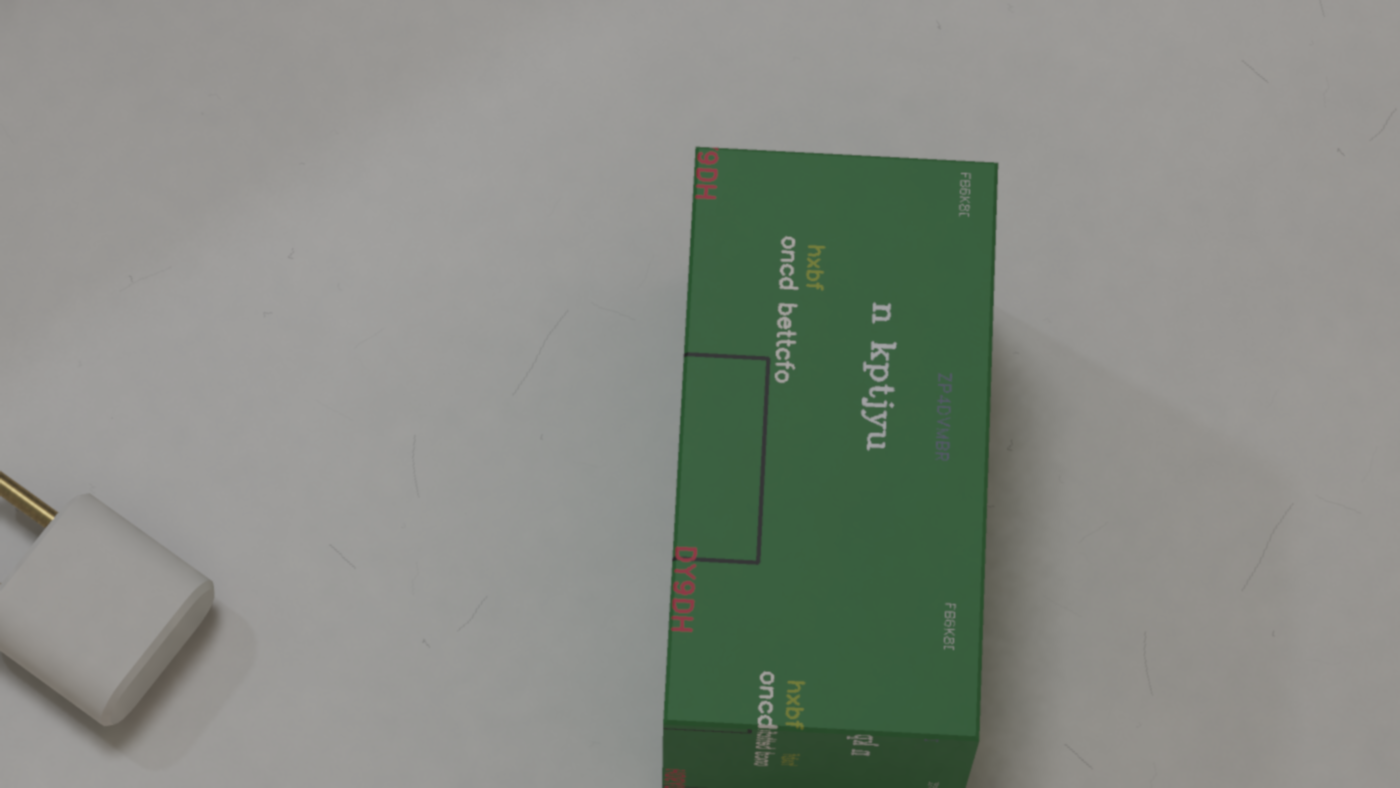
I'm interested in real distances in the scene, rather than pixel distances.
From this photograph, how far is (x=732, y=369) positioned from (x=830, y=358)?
0.76 inches

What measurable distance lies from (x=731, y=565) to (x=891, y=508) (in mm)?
33

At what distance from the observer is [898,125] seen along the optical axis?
965mm

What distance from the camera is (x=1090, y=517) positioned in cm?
93.7

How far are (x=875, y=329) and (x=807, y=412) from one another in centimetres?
2.2

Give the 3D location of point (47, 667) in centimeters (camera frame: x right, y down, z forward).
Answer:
(-13.3, 5.6, 90.9)

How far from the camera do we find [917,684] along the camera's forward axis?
33.30 inches

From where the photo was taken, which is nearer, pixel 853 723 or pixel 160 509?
pixel 853 723

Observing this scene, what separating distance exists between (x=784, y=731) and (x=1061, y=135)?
182mm

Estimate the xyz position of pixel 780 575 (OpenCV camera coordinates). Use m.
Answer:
(0.015, 0.035, 0.852)

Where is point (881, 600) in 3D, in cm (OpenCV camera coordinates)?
(3.5, 4.0, 85.1)

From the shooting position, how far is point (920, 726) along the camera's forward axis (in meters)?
0.843

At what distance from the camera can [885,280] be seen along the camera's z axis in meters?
0.871

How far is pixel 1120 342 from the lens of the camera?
950 millimetres

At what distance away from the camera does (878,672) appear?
0.846m

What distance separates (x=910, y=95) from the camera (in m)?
0.967

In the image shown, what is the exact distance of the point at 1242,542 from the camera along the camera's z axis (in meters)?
0.936

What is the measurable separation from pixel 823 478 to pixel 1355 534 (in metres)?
0.139

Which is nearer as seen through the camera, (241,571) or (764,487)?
(764,487)

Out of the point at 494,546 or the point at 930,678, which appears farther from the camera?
the point at 494,546
